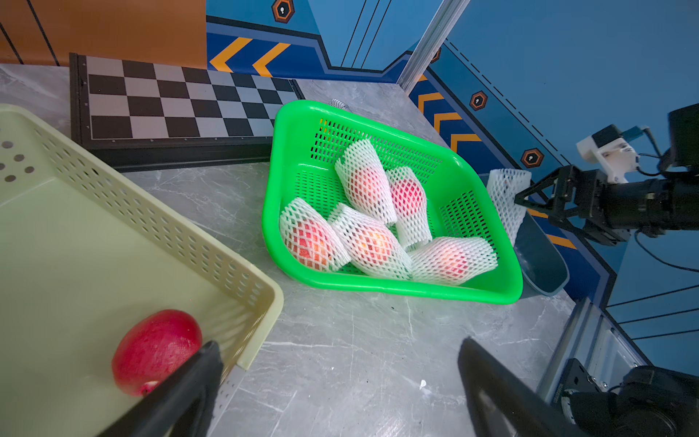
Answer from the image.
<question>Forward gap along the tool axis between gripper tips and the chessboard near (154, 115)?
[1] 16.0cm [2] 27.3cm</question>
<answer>2</answer>
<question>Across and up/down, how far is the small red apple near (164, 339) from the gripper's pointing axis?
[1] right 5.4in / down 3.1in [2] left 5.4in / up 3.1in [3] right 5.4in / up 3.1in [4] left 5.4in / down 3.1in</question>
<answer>4</answer>
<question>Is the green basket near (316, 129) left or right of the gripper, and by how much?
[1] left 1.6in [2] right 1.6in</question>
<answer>1</answer>
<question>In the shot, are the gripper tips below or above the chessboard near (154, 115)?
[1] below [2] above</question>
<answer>1</answer>
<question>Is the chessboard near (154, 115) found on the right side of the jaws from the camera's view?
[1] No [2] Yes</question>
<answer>1</answer>
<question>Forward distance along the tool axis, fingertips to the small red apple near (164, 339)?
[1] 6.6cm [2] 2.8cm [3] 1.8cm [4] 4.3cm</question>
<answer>1</answer>
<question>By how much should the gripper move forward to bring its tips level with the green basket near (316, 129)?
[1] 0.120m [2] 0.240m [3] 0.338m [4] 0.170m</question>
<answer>3</answer>
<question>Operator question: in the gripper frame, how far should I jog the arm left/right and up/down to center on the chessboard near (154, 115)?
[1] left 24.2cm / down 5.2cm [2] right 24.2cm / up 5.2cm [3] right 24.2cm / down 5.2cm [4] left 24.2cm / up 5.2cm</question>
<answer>4</answer>
